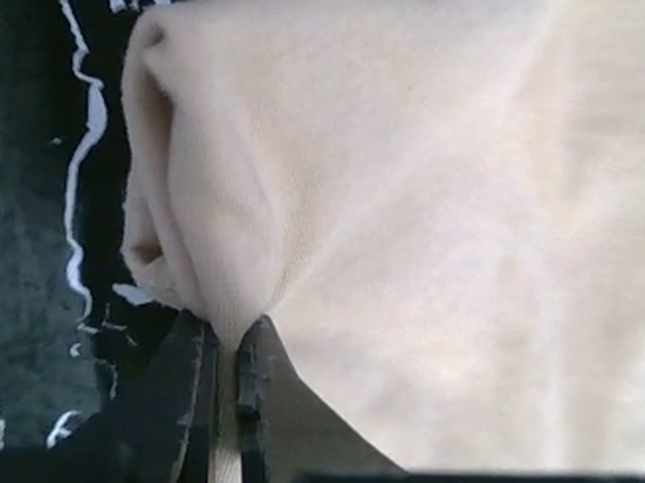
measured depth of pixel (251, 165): 5.1 inches
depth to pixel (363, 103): 6.0 inches
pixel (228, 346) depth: 4.9 inches
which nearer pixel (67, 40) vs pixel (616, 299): pixel (67, 40)
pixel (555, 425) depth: 9.1 inches
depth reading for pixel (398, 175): 6.7 inches
